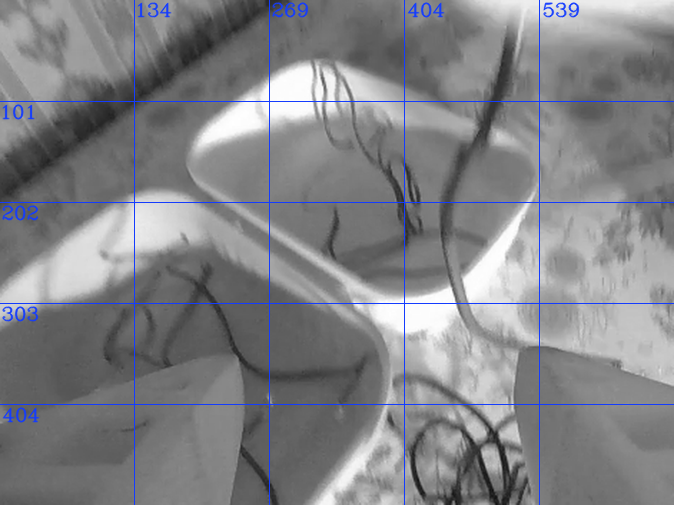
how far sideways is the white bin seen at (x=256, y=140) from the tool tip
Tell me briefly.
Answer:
Roughly 99 mm to the left.
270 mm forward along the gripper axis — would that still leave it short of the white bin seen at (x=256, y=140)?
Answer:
yes
